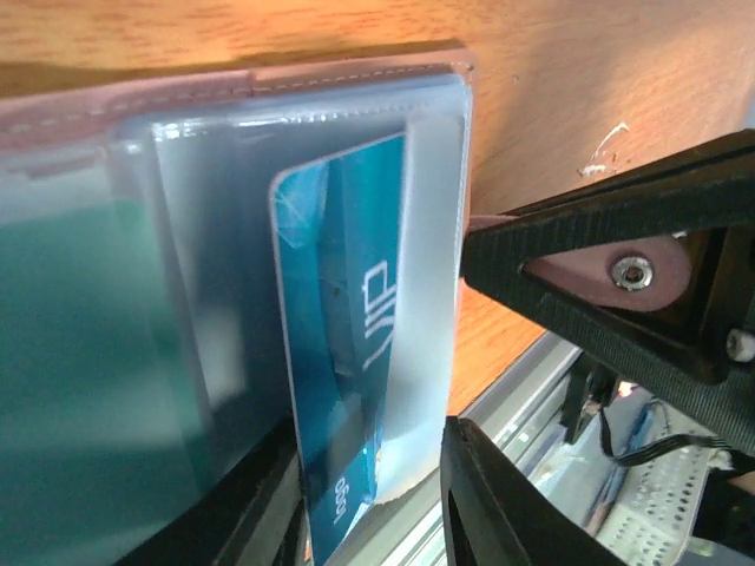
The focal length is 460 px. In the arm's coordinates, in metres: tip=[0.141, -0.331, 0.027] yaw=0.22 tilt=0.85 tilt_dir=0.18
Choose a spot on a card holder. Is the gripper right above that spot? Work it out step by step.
Card holder: at (145, 329)
Where the gripper would land: (365, 435)
Offset right in the image ≈ -0.031 m
Offset up in the image ≈ 0.035 m
Image right, in the arm's axes = (cos(yaw), sin(yaw)) = (cos(0.22), sin(0.22)) = (0.976, 0.218)
Image up, in the arm's axes = (-sin(yaw), cos(yaw)) = (-0.218, 0.976)
Move = offset right * image right + offset up * image up = -0.031 * (0.976, 0.218) + 0.035 * (-0.218, 0.976) = (-0.038, 0.027) m
Goal = tip + move = (0.141, -0.331) + (-0.038, 0.027) = (0.103, -0.304) m
Distance to move = sqrt((-0.038)^2 + 0.027^2) = 0.047 m
Lined up (within 0.02 m)? 0.047 >= 0.02, so no
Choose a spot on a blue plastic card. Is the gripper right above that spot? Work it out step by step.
Blue plastic card: at (336, 205)
Where the gripper would land: (365, 435)
Offset right in the image ≈ -0.002 m
Offset up in the image ≈ 0.050 m
Image right, in the arm's axes = (cos(yaw), sin(yaw)) = (cos(0.22), sin(0.22)) = (0.976, 0.218)
Image up, in the arm's axes = (-sin(yaw), cos(yaw)) = (-0.218, 0.976)
Move = offset right * image right + offset up * image up = -0.002 * (0.976, 0.218) + 0.050 * (-0.218, 0.976) = (-0.013, 0.048) m
Goal = tip + move = (0.141, -0.331) + (-0.013, 0.048) = (0.128, -0.283) m
Distance to move = sqrt((-0.013)^2 + 0.048^2) = 0.050 m
Lined up (within 0.02 m)? 0.050 >= 0.02, so no
